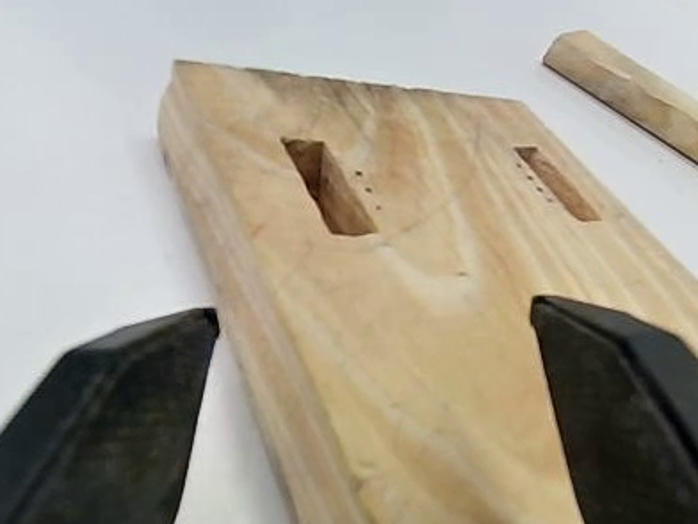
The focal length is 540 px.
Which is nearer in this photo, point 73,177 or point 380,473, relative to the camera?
point 380,473

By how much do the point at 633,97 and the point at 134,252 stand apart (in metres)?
0.335

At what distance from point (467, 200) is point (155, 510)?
135mm

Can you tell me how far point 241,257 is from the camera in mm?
131

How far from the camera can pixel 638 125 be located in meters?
0.382

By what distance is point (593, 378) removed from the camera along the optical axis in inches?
2.90

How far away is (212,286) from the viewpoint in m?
0.148

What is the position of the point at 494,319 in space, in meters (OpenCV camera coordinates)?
(0.038, 0.015, 0.139)

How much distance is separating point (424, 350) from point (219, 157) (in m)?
0.075

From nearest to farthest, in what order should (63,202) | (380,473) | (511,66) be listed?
(380,473)
(63,202)
(511,66)

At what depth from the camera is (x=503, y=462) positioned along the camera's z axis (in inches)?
4.22

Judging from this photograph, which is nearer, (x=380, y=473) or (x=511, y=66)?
(x=380, y=473)

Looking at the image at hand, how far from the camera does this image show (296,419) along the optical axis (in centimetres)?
10.9

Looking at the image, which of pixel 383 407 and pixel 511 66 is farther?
pixel 511 66

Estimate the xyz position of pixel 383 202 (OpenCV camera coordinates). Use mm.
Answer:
(10, -17, 160)

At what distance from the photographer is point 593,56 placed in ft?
1.206

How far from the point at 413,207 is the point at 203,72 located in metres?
0.078

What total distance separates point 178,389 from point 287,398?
3.5 cm

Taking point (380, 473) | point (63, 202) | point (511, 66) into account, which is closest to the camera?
point (380, 473)

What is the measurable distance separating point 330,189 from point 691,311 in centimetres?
12.7

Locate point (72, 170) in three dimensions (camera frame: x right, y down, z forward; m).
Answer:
(-0.083, -0.027, 0.163)

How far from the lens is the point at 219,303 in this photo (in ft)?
0.474

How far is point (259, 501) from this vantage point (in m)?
0.114
